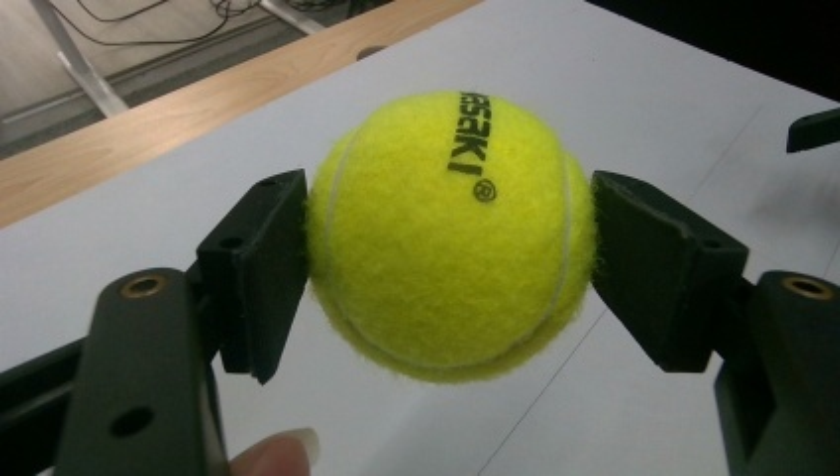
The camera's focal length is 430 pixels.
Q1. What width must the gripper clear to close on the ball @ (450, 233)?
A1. Approximately 6.6 cm.

